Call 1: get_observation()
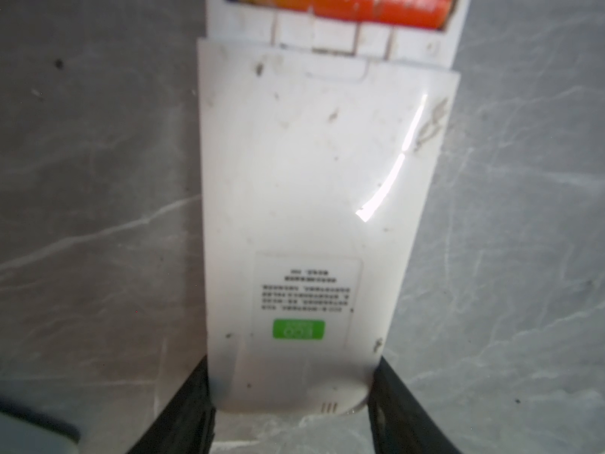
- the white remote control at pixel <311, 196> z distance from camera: 61 mm.
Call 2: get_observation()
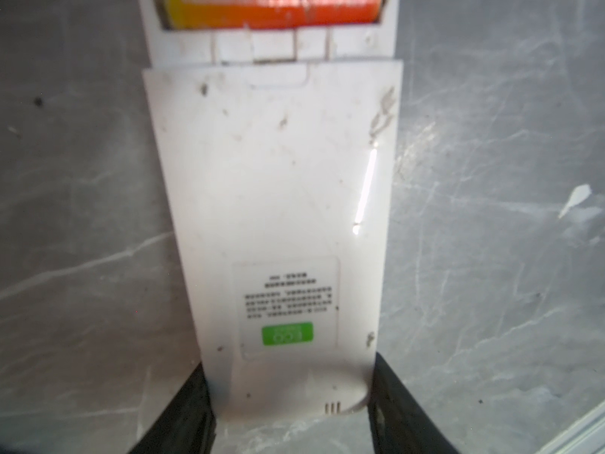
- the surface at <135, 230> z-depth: 75 mm.
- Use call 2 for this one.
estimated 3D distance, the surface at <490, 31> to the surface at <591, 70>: 38 mm.
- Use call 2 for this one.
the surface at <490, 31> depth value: 73 mm.
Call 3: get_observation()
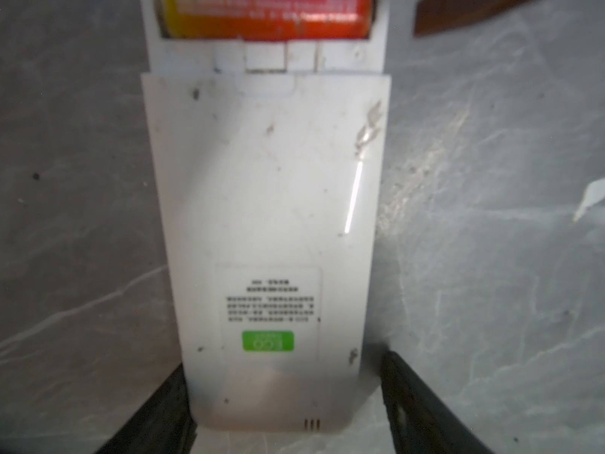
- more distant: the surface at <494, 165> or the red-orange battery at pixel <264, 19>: The surface at <494, 165>.
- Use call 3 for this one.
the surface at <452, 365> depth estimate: 100 mm.
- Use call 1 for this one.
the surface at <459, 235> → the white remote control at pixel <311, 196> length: 58 mm.
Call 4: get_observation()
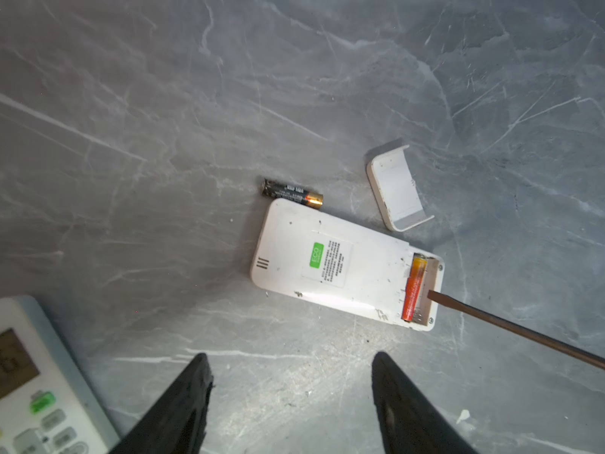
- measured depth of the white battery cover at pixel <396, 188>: 202 mm.
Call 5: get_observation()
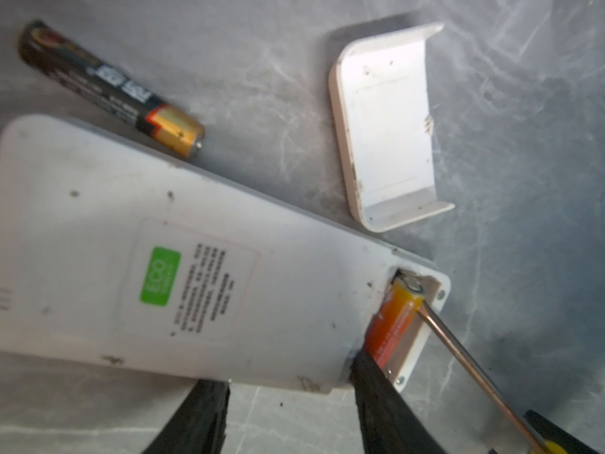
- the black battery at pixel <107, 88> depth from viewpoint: 62 mm.
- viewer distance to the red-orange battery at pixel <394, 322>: 93 mm.
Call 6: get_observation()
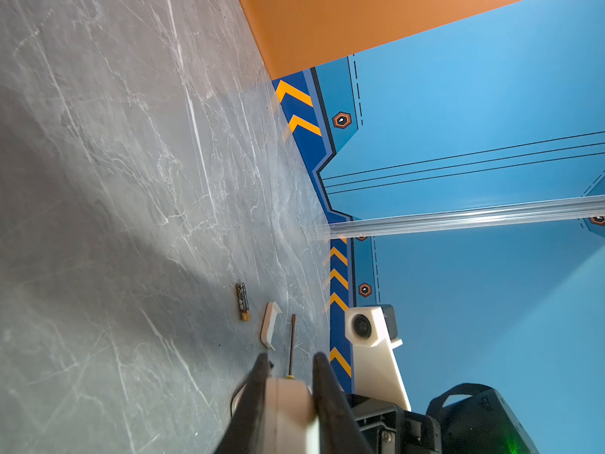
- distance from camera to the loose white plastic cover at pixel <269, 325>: 368 mm.
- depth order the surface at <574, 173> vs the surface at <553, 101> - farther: The surface at <574, 173>.
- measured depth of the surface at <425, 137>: 638 mm.
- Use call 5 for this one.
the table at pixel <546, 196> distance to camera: 120 mm.
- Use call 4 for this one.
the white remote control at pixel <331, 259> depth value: 172 mm.
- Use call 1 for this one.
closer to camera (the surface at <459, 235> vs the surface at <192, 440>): The surface at <192, 440>.
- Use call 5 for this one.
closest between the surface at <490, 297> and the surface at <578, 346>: The surface at <490, 297>.
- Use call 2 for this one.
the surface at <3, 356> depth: 81 mm.
